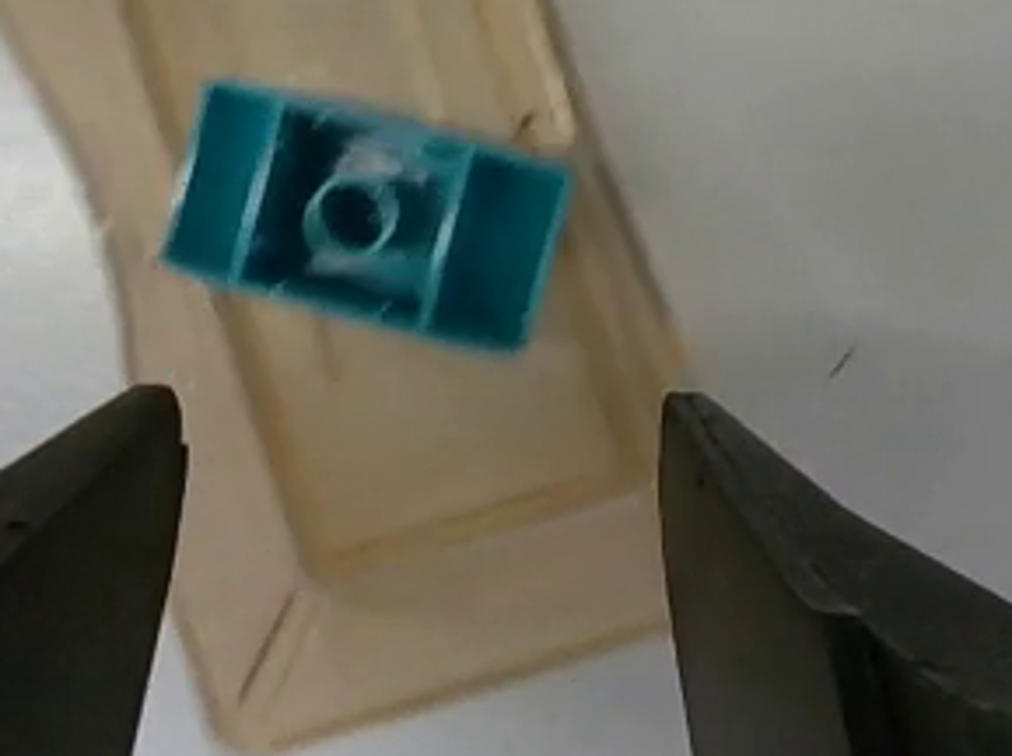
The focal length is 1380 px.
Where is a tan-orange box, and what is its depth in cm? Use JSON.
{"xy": [527, 519], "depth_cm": 25.5}
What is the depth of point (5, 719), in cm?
9.4
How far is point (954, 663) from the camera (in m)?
0.08
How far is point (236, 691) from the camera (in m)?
0.25
